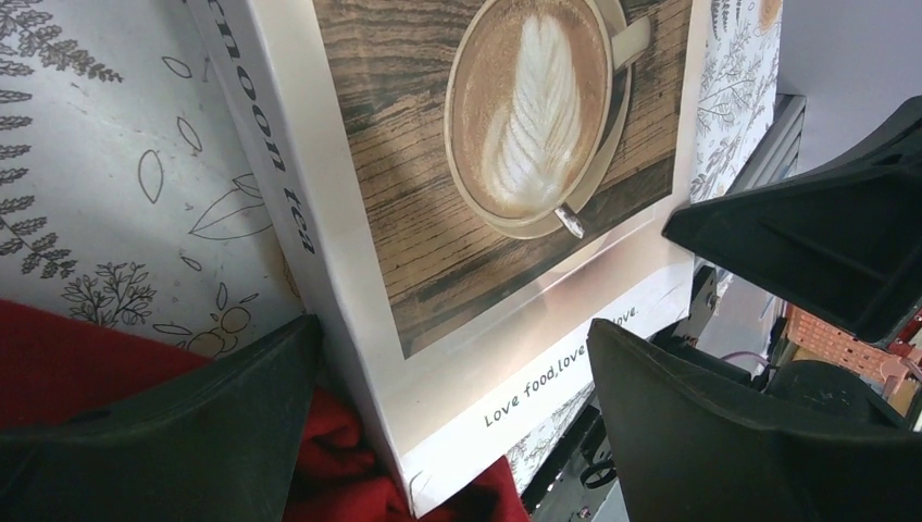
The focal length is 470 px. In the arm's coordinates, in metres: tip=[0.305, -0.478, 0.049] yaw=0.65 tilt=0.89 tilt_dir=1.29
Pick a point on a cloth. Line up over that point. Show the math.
Cloth: at (75, 364)
Going straight down, the gripper lands at: (456, 325)
Offset right in the image ≈ -0.092 m
Offset up in the image ≈ 0.018 m, after correcting for the viewing angle (in raw pixels, the point is below the landing spot)
Image right, in the arm's axes = (cos(yaw), sin(yaw)) = (cos(0.65), sin(0.65)) = (0.796, 0.605)
Image up, in the arm's axes = (-sin(yaw), cos(yaw)) = (-0.605, 0.796)
Move = offset right * image right + offset up * image up = -0.092 * (0.796, 0.605) + 0.018 * (-0.605, 0.796) = (-0.084, -0.041) m
Target = tip + move = (0.305, -0.478) + (-0.084, -0.041) = (0.221, -0.519) m
Length of the move = sqrt((-0.084)^2 + (-0.041)^2) = 0.093 m
Lined up before the move (within 0.02 m)? 0.093 >= 0.02, so no
